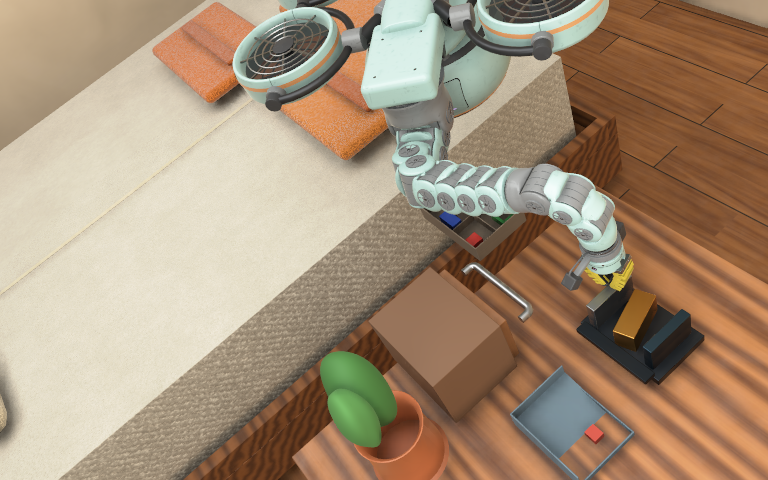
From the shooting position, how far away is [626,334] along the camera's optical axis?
4.082 ft

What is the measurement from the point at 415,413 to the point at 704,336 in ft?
1.744

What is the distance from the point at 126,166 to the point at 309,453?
151.5 centimetres

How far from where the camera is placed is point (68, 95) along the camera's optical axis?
11.375 ft

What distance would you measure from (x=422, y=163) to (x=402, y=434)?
51.3 cm

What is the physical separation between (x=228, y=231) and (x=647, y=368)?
1300 mm

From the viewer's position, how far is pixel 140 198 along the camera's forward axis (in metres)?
2.368

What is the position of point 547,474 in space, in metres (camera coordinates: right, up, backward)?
(0.279, -0.401, -1.214)

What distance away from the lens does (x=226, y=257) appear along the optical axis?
6.731 feet

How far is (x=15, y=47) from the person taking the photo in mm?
3226

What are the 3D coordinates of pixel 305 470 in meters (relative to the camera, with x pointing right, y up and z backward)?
(-0.152, -0.446, -1.374)

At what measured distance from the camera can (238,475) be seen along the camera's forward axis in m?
2.053

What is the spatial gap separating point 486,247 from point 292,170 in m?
0.865

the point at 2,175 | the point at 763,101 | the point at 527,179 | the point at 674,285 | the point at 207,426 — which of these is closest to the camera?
the point at 527,179

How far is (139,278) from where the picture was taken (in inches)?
83.71

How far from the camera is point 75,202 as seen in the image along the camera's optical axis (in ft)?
8.152

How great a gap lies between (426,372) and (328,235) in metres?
0.803

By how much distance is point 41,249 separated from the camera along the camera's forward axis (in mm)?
2385

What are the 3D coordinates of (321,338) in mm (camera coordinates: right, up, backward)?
(-184, -290, -2088)

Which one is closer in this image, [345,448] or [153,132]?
[345,448]

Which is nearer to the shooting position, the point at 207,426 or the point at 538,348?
the point at 538,348

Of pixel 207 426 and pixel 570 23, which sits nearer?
pixel 570 23

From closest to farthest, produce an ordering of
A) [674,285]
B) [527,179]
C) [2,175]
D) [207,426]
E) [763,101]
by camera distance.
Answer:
[527,179]
[674,285]
[207,426]
[763,101]
[2,175]
